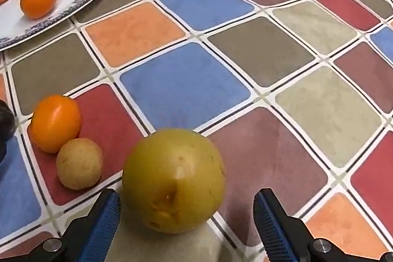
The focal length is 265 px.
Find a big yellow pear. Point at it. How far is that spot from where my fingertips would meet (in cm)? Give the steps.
Where the fingertips would meet: pixel (188, 195), depth ≈ 12.9 cm
Big yellow pear: pixel (174, 180), depth ≈ 9.5 cm
Forward = object depth − fingertip depth = 9.5 − 12.9 = -3.4 cm
Right of the fingertips ≈ -0.6 cm
Down from the fingertips ≈ -1.5 cm
Total distance = √(forward² + right² + down²) = √((-3.4)² + (-0.6)² + (-1.5)²) = 3.8 cm
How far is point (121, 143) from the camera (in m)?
0.153
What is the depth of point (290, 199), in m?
0.135
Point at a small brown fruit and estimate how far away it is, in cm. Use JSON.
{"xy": [78, 164], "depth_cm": 12.3}
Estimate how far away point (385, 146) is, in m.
0.151
